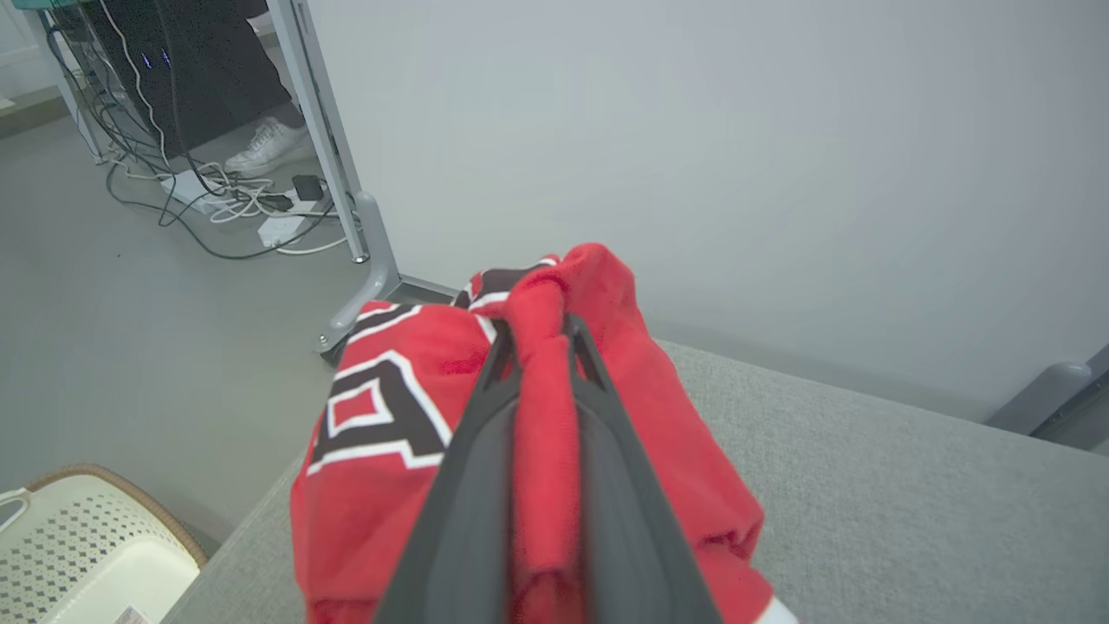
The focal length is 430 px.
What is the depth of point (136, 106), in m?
1.144
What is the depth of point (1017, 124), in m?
0.331
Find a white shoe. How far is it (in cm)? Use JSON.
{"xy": [279, 148], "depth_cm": 121.0}
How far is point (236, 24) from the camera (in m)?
1.028
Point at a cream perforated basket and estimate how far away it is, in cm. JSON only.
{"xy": [101, 557], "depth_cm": 44.1}
